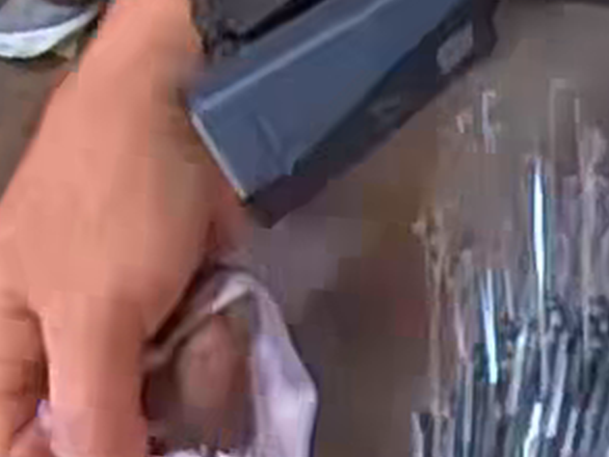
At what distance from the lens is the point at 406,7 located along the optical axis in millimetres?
304

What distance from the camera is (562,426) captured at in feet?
1.11

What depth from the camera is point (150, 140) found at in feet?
1.10

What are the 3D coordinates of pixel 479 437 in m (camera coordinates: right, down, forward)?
(0.044, 0.053, 0.367)

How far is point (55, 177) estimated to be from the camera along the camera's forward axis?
0.34 meters

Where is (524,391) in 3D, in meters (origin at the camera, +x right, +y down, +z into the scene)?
(0.054, 0.040, 0.355)

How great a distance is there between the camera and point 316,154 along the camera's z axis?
1.013ft

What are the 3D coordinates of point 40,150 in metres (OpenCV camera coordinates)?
(-0.064, -0.019, 0.346)

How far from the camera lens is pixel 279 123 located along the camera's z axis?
306mm

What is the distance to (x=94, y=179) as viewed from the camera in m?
0.34

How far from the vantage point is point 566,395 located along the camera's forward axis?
342 millimetres

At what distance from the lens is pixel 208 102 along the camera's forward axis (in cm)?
30.5

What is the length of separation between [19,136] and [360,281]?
14.8cm

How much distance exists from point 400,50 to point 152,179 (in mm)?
70
